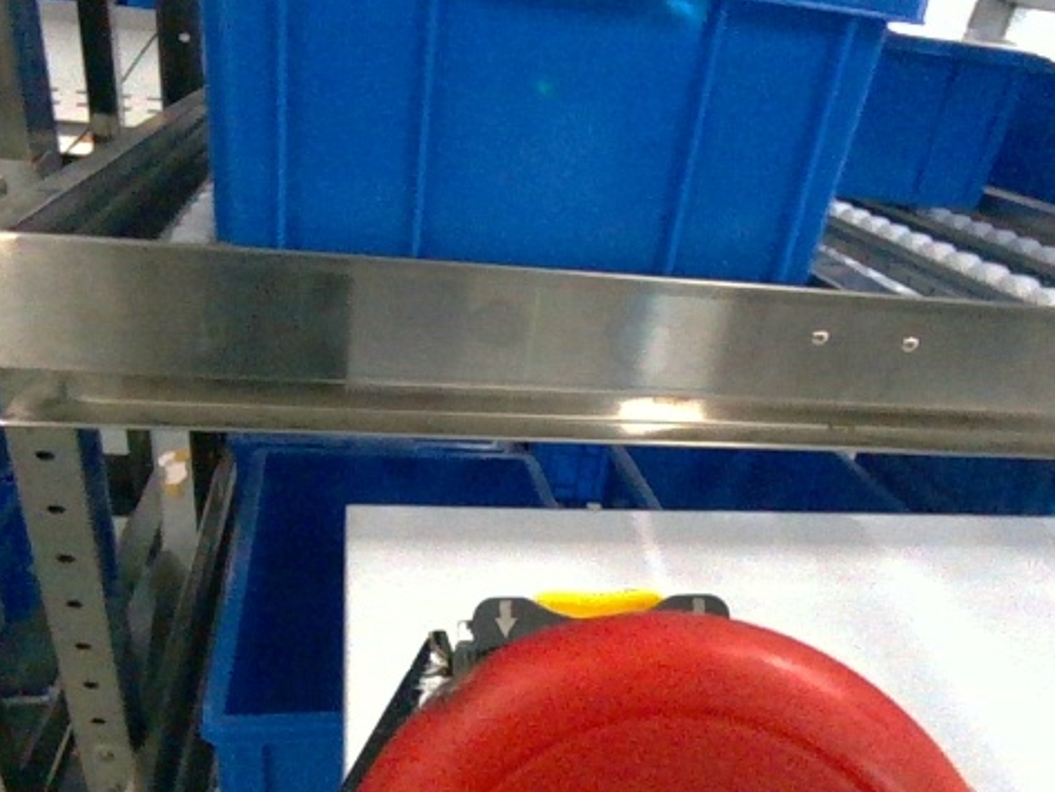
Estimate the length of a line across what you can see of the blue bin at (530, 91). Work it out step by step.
Actual size ≈ 32.1 cm
Edges: (208, 69), (857, 115)
Size in pixels = √((857 − 208)² + (115 − 69)²) = 651 px
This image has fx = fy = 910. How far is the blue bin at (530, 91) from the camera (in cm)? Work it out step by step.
Distance = focal length × actual size / size in pixels = 910 × 32.1 / 651 = 44.9 cm
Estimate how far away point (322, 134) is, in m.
0.416
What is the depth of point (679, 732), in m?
0.078
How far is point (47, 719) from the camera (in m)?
0.871
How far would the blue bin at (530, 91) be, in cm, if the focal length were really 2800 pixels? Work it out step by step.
Distance = focal length × actual size / size in pixels = 2800 × 32.1 / 651 = 138.1 cm
